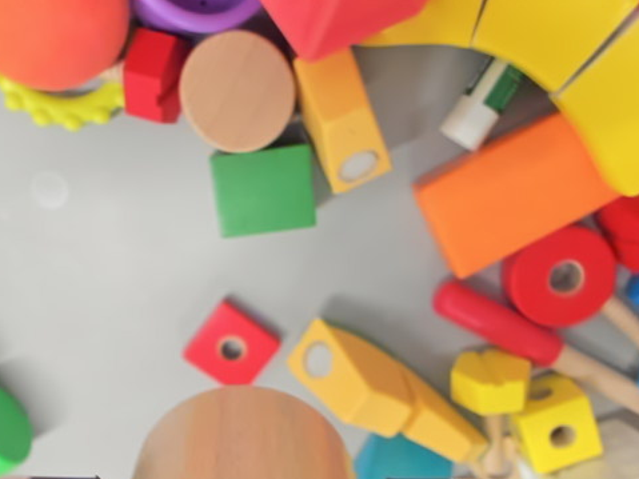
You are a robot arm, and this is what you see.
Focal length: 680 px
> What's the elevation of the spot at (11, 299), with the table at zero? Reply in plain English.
It's 0.0 centimeters up.
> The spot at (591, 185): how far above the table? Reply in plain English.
Its height is 2.1 centimeters.
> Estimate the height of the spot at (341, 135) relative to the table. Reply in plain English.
Its height is 5.4 centimeters.
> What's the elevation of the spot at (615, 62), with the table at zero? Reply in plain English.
It's 5.0 centimeters up.
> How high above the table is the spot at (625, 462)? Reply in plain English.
It's 3.7 centimeters up.
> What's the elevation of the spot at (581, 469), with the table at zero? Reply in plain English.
It's 3.3 centimeters up.
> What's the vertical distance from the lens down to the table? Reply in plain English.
The camera is at 31.1 centimeters.
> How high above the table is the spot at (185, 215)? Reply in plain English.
It's 0.0 centimeters up.
